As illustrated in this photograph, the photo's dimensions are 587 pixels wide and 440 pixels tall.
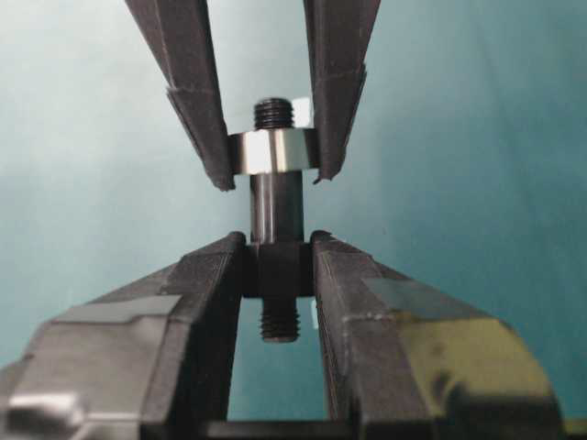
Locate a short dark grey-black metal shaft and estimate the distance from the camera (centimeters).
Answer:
[275,207], 15.9 centimeters

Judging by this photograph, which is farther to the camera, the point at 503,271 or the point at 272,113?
the point at 503,271

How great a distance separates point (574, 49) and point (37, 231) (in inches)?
10.49

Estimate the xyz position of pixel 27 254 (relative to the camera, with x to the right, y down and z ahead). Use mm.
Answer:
(-117, 12, 266)

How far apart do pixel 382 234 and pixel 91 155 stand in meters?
0.14

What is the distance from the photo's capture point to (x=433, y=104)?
28.0 centimetres

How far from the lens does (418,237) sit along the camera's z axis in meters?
0.25

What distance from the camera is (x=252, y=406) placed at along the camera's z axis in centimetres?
22.6

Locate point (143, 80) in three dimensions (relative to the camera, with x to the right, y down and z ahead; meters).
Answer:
(-0.074, -0.075, 0.302)

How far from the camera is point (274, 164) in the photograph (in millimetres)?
157

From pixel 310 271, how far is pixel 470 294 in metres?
0.10

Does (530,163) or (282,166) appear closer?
(282,166)

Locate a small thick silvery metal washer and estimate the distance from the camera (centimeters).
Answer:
(271,150), 15.7 centimeters

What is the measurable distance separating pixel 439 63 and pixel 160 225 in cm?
15.5

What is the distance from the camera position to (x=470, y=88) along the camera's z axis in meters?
0.28

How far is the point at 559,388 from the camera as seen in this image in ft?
0.71

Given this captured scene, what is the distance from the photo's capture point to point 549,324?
0.23m

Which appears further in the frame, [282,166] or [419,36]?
[419,36]

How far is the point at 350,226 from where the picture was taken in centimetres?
25.5
